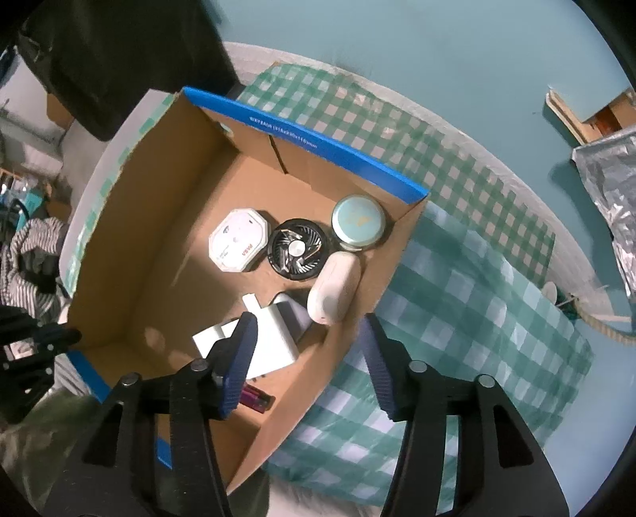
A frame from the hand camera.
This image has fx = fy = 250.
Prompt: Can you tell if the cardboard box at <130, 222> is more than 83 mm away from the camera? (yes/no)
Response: Yes.

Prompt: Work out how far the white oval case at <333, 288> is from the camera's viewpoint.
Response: Around 195 mm.

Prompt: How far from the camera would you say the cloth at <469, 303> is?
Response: Around 236 mm.

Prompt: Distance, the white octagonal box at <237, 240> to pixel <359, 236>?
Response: Around 121 mm.

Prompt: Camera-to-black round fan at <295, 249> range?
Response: Around 225 mm.

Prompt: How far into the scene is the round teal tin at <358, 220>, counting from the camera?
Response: Around 189 mm.

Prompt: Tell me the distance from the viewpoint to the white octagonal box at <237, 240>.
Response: Around 238 mm.

